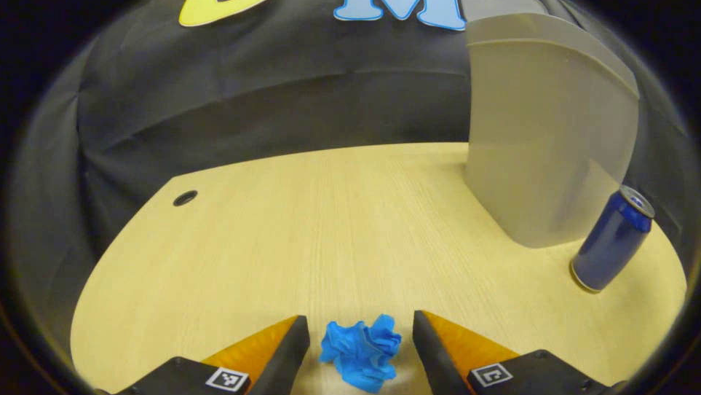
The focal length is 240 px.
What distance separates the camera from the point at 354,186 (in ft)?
1.146

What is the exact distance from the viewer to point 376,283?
0.630 ft

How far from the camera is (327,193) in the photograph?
338 mm

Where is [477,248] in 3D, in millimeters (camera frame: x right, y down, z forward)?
(136, 59, 215)

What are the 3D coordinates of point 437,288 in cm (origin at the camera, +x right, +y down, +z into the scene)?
(7.7, 8.9, 18.0)

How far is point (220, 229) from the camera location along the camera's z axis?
282mm

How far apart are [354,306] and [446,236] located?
133mm

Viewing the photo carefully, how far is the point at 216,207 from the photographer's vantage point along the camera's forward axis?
13.28 inches

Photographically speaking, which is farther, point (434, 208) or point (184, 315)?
point (434, 208)

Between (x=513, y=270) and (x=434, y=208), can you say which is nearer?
(x=513, y=270)

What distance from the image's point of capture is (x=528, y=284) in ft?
0.533

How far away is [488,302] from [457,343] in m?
0.100

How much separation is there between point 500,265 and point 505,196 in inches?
3.72

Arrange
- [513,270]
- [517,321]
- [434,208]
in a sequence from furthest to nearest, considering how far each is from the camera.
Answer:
[434,208], [513,270], [517,321]

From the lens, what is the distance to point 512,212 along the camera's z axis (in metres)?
0.220

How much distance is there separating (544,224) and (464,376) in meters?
0.213

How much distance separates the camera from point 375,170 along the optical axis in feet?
1.282
